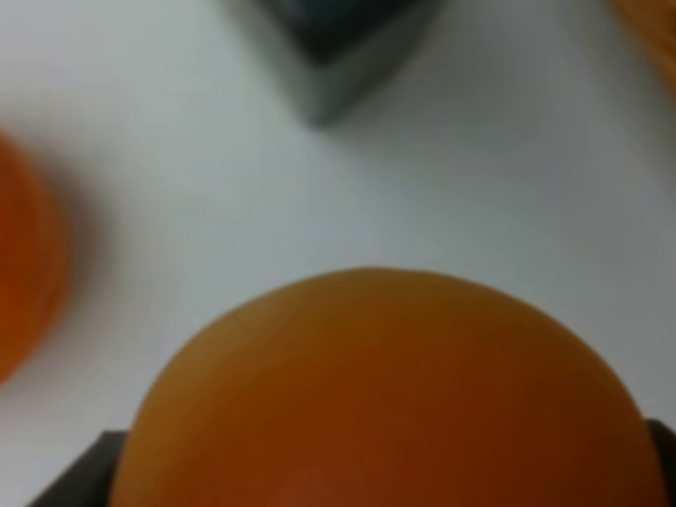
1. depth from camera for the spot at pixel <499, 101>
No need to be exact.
10 inches, roughly.
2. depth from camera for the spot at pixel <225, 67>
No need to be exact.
10 inches, roughly.
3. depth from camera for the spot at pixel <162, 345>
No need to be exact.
10 inches, roughly.
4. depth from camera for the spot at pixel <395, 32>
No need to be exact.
7 inches, roughly.
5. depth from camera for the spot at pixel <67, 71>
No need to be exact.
10 inches, roughly.
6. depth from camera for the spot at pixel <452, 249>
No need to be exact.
10 inches, roughly.
